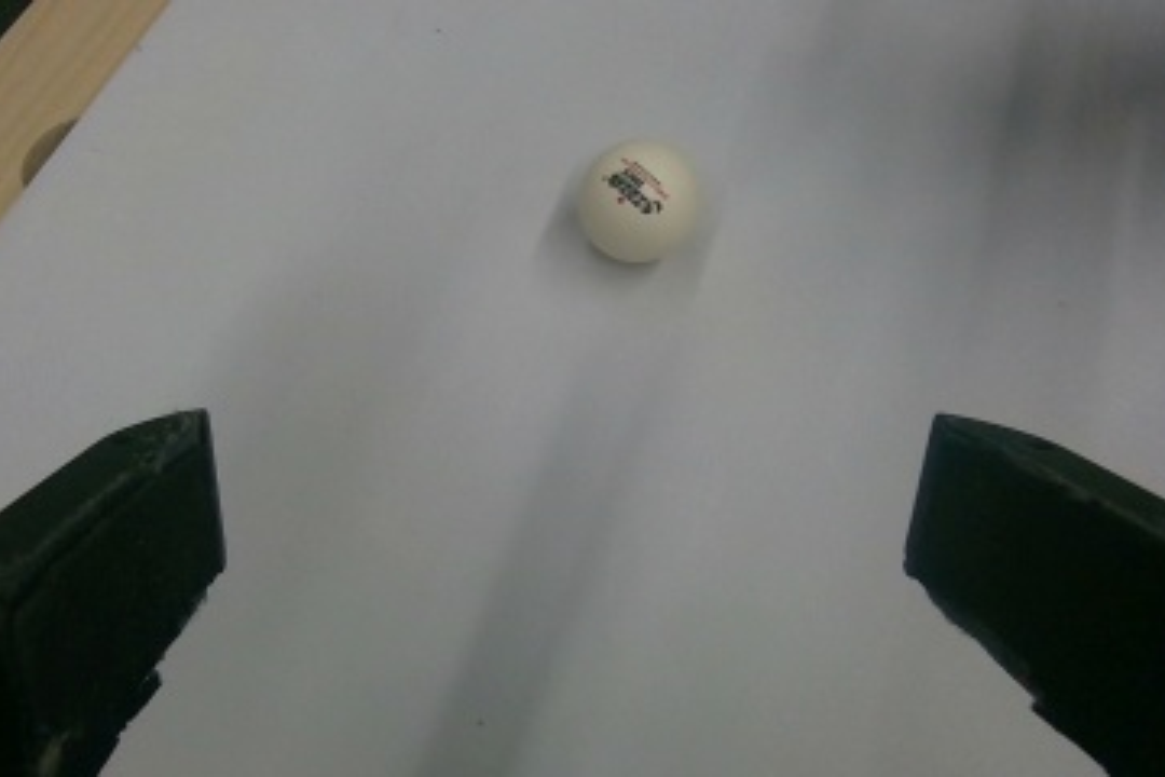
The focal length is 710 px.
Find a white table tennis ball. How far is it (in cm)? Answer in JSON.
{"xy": [635, 199], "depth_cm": 22.0}
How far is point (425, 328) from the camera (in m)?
0.25
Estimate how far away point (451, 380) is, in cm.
24.1
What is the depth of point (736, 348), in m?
0.24
